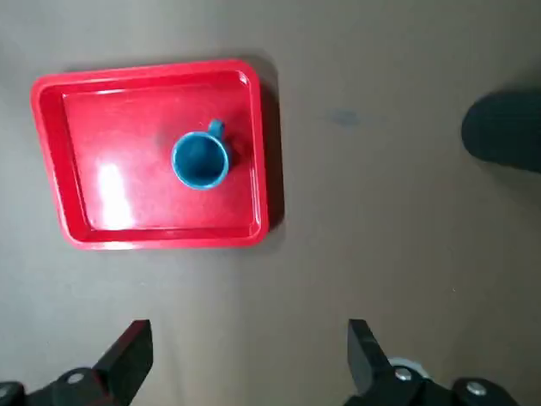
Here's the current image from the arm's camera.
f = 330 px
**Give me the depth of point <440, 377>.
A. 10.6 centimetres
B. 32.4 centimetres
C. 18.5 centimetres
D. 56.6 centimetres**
D.

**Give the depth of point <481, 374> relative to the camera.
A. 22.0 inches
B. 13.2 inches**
A.

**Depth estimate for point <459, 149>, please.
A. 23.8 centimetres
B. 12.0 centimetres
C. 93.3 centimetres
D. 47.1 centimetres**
D.

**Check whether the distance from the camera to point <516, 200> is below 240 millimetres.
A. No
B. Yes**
A.

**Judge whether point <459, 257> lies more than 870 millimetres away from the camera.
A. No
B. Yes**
A.

